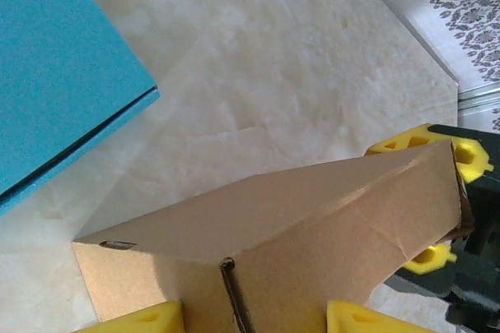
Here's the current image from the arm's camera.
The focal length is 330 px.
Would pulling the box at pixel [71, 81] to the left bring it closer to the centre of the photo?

No.

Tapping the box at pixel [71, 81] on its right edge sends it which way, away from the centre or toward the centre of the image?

Away from the centre.

